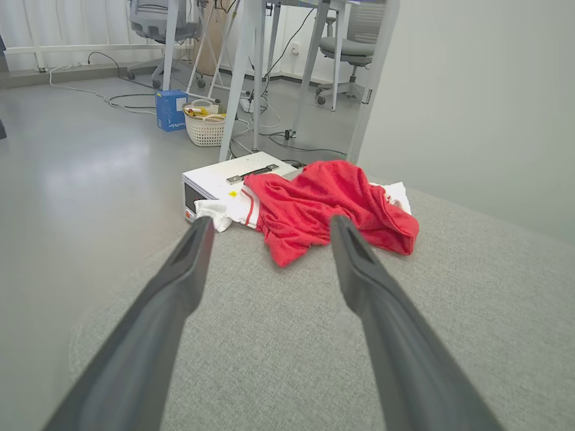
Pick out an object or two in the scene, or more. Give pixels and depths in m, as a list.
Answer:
- basket [205, 126]: 1.344 m
- small blue box [171, 109]: 1.474 m

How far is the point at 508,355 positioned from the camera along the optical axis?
25.0 centimetres

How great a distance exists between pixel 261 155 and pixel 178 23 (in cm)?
170.3

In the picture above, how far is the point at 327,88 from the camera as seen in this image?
2717 mm

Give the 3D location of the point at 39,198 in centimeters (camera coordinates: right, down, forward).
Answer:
(-88.1, -6.0, 94.5)

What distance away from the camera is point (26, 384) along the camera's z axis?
506 millimetres

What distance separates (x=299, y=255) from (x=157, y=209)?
82.7cm

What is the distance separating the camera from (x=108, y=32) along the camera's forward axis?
229.1cm

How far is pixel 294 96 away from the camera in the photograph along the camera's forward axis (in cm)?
259.3

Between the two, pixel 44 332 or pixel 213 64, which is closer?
pixel 44 332

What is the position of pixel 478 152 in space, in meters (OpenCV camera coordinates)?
(0.400, -0.132, 0.640)

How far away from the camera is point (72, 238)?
82.0cm

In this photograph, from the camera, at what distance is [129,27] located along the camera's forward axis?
237.9cm

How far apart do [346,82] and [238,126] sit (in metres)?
1.635

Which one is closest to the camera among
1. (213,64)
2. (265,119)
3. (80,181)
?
(80,181)

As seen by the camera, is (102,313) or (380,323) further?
(102,313)

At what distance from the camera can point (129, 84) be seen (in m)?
2.336

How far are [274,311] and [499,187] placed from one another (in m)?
0.614
